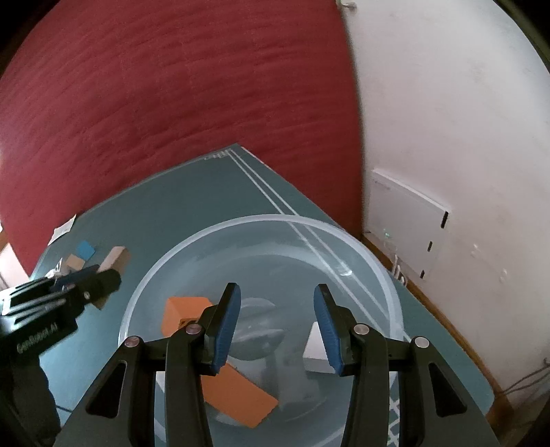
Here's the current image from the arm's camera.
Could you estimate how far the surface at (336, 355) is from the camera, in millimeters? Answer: Around 68 mm.
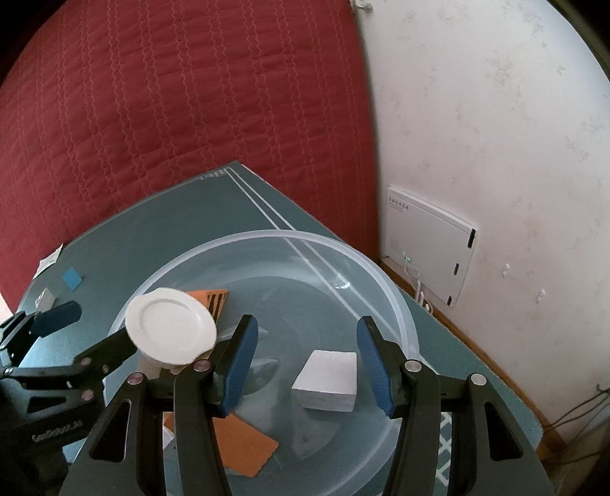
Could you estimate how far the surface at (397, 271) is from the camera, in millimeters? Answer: Around 1032 mm.
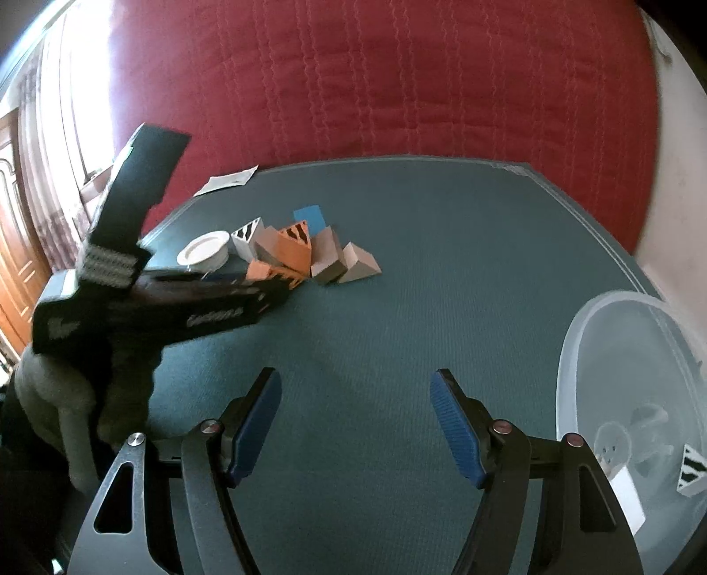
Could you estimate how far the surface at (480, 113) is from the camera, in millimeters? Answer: Around 422 mm.
